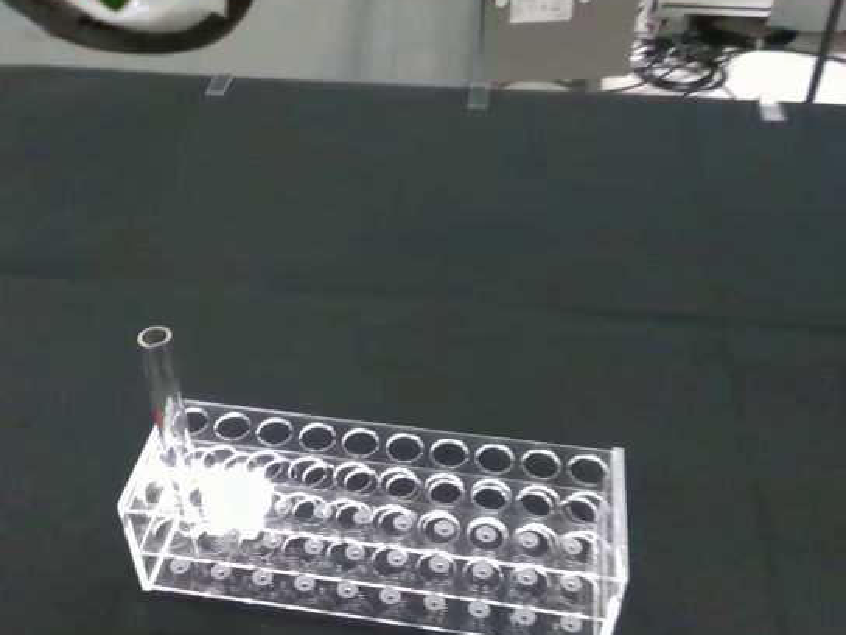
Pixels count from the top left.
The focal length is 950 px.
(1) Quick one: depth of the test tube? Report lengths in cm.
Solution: Somewhere near 46.8 cm.
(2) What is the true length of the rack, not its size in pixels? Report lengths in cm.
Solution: It comes to about 24.8 cm.
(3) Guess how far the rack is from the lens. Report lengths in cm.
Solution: Estimated at 51.5 cm.
